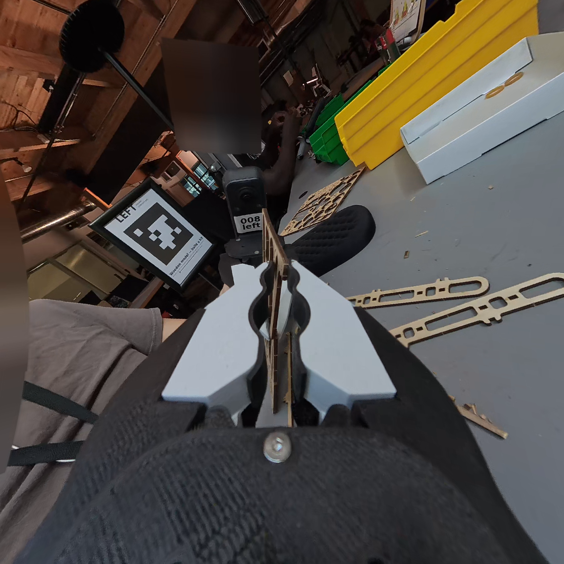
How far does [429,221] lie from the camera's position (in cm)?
25.5

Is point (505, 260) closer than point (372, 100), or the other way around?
point (505, 260)

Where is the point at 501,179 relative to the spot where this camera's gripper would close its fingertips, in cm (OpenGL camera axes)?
(21.1, 8.4, -7.2)

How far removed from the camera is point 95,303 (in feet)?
11.803

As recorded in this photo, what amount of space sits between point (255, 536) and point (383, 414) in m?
0.037

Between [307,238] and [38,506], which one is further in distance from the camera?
[307,238]

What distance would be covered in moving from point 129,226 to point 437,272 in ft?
2.604

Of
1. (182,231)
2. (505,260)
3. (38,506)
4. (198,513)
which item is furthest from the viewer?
(182,231)

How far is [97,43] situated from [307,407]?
211.2 cm

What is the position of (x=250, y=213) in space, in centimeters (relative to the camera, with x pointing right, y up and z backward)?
(-3.7, 8.1, -28.2)

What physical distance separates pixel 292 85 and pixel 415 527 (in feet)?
21.004

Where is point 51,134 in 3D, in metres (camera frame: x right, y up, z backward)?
(-3.440, 2.205, -3.527)

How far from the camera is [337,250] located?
0.312 metres

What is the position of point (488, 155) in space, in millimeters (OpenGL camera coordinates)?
(229, 140, -261)

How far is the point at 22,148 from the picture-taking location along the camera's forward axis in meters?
3.401

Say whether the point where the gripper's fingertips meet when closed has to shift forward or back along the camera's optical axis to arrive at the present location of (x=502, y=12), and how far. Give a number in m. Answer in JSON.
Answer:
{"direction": "forward", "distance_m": 0.169}

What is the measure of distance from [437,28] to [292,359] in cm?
69.3

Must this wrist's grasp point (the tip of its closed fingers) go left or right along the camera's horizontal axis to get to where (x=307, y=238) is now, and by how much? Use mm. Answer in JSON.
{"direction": "right", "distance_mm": 45}

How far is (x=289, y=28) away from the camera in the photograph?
466.8cm

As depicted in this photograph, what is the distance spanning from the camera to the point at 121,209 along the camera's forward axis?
27.63 inches

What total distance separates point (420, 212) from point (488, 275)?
0.129 m

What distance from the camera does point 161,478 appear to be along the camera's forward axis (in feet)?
0.150

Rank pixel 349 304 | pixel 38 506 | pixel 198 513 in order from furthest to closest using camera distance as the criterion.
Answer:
1. pixel 38 506
2. pixel 349 304
3. pixel 198 513

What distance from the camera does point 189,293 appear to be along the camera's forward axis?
14.148ft

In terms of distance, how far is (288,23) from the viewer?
4.598 m

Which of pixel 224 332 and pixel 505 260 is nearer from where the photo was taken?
pixel 224 332

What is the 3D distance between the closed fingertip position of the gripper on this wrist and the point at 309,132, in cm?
89.6
